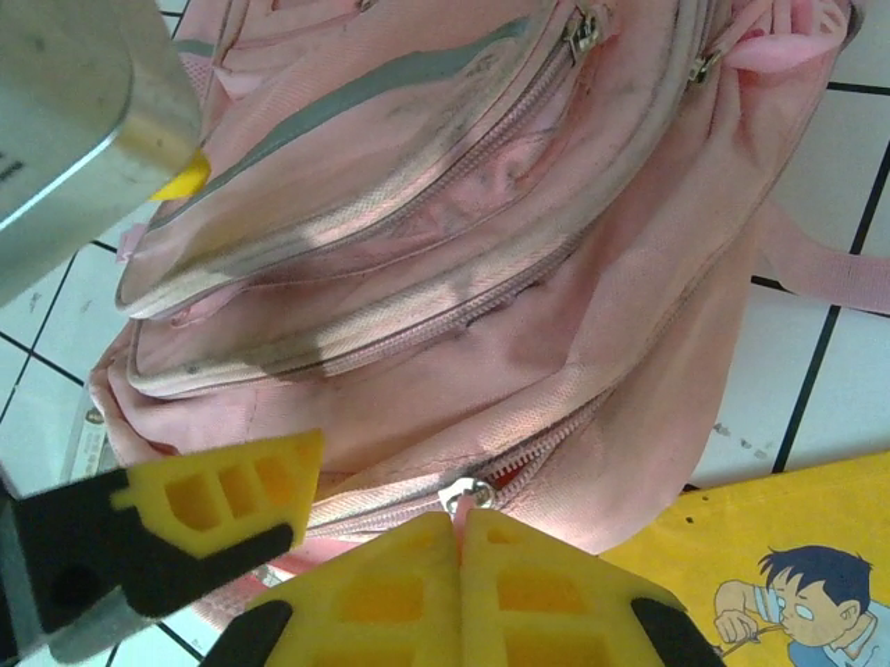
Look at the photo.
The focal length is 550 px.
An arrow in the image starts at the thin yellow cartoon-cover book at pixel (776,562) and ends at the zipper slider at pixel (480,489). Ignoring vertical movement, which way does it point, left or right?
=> left
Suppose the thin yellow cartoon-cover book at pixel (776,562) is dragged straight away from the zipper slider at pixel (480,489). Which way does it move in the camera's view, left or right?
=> right
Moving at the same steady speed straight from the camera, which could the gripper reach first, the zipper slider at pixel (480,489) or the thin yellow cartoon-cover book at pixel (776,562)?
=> the zipper slider
